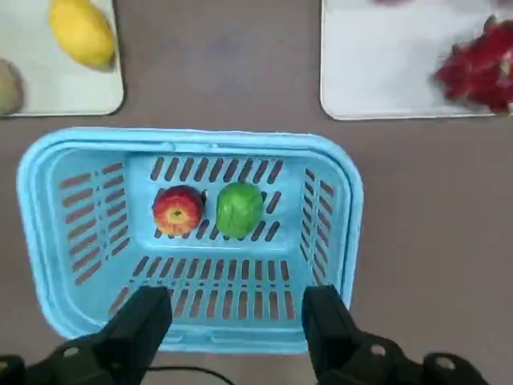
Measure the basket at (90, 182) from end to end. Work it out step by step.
True span ~ 31.9 cm
Endpoints: (26, 234), (357, 246)
Span in pixels = sqrt((357 - 26)**2 + (246 - 234)**2) = 331 px
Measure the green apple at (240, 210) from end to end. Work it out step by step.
True span ~ 7.4 cm
Endpoints: (240, 183), (240, 237)
Span in pixels = 237 - 183 = 54 px
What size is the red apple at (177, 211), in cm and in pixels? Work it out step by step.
True span ~ 6.7 cm
Endpoints: (177, 186), (177, 235)
Span in pixels = 235 - 186 = 49 px
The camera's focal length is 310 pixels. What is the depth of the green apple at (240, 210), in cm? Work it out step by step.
Depth = focal length * true span / span in pixels = 310 * 7.4 / 54 = 42.5 cm
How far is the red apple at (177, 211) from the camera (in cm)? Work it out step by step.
Depth = focal length * true span / span in pixels = 310 * 6.7 / 49 = 42.4 cm
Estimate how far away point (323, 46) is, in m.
0.414
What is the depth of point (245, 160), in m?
0.457
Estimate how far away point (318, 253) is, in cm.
37.4
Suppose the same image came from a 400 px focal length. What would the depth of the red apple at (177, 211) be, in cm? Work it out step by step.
Depth = focal length * true span / span in pixels = 400 * 6.7 / 49 = 54.7 cm
